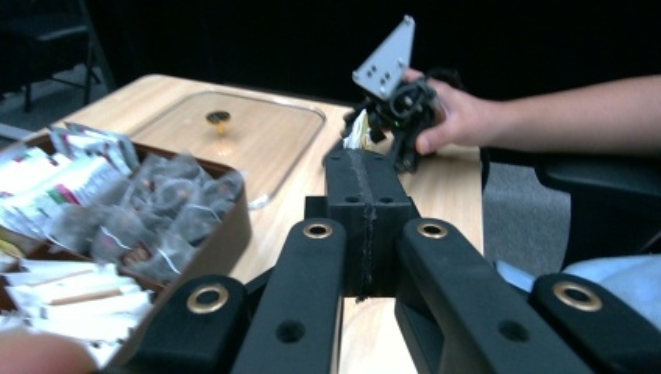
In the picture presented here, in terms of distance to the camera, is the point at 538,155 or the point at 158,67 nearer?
the point at 538,155

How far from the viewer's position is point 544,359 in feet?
0.15

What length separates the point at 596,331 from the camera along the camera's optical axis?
5.3 centimetres

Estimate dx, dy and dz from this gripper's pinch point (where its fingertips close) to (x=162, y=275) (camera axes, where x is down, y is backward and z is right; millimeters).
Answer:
(60, -126, -128)

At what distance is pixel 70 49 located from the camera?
1841 mm

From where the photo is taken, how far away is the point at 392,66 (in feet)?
1.10

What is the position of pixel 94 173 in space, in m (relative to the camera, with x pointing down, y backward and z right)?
(-0.012, -0.307, -0.216)

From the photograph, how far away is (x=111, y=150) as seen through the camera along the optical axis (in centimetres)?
32.6

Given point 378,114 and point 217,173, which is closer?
point 217,173

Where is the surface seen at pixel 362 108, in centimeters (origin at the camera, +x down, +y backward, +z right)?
(-9.5, -40.6, 3.8)

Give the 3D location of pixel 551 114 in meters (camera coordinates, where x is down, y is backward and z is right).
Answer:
(-0.082, -0.379, 0.248)

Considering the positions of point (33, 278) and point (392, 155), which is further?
point (392, 155)

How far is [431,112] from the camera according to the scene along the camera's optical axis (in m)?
0.36

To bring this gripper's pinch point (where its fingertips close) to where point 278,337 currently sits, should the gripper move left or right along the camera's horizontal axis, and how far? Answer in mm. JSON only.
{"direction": "left", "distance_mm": 18}

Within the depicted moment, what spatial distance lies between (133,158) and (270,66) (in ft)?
2.50

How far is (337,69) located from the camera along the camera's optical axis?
0.95 meters

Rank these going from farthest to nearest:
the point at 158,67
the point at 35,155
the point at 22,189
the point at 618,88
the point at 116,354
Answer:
the point at 158,67 > the point at 618,88 > the point at 35,155 > the point at 22,189 > the point at 116,354

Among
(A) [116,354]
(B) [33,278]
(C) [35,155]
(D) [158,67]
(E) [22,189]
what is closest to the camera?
(A) [116,354]

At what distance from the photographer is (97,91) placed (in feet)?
6.44

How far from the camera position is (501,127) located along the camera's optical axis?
378mm

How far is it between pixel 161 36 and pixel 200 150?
2.934ft

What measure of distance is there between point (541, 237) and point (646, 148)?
3.067 ft

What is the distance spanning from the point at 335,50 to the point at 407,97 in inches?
25.62

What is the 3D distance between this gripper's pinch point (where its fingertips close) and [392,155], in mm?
264

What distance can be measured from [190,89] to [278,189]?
0.32 meters

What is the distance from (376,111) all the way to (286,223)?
0.541ft

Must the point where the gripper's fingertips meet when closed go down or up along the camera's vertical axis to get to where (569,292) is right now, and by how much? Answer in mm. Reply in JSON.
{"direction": "down", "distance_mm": 17}
